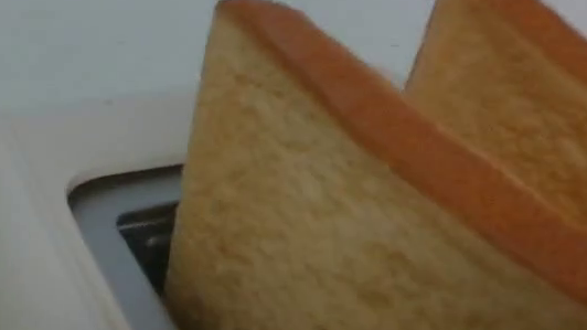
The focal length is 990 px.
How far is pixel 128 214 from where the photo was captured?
189 millimetres

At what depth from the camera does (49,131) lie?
0.209 m

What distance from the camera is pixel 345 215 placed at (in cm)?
13.0

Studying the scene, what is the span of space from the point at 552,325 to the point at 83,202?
0.107m

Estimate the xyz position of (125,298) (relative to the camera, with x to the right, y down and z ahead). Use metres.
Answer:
(-0.028, 0.023, 0.167)

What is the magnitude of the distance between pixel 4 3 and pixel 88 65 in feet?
0.143

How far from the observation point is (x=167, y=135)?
21.5 centimetres

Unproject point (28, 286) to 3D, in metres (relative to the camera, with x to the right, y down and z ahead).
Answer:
(-0.048, 0.022, 0.177)

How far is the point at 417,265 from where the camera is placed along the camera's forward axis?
4.74 inches

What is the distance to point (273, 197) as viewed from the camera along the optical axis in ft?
0.467

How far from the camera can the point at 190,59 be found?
0.410 metres

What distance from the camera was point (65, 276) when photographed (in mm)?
173

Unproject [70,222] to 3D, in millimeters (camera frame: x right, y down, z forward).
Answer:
(-42, 11, 183)

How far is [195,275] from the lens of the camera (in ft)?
0.527
